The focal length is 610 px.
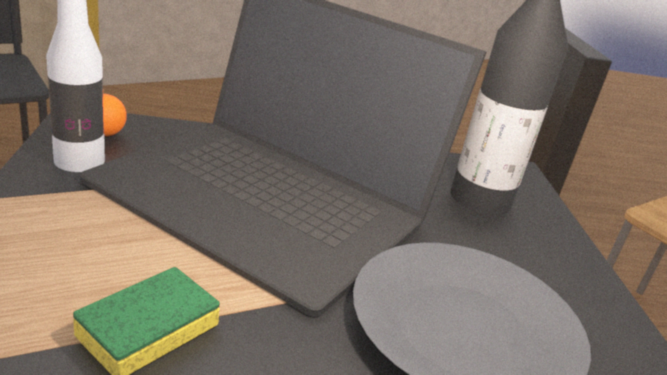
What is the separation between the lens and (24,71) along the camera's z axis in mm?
2214

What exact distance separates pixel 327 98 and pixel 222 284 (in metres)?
0.31

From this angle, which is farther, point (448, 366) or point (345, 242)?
point (345, 242)

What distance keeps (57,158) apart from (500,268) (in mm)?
548

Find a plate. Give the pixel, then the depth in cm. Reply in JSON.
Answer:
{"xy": [466, 315], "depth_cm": 63.1}

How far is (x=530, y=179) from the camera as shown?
3.119ft

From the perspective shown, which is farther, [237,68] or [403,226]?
[237,68]

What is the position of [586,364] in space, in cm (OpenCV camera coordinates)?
(23.3, 16.3, 56.4)

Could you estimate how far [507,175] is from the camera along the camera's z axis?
31.59 inches

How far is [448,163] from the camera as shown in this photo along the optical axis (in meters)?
0.95

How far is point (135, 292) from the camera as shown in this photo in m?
0.55

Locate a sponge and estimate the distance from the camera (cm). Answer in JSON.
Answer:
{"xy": [145, 321], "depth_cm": 51.8}

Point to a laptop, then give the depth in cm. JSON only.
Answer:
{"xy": [307, 149], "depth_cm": 84.0}

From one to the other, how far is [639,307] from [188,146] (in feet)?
1.97

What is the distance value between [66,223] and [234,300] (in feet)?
0.71

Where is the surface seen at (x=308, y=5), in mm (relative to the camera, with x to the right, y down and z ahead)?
(-33, -243, 817)

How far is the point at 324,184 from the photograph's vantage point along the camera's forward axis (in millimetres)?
804

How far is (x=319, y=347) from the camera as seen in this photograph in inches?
22.18

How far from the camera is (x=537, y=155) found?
8.977 feet

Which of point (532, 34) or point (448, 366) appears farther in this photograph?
point (532, 34)
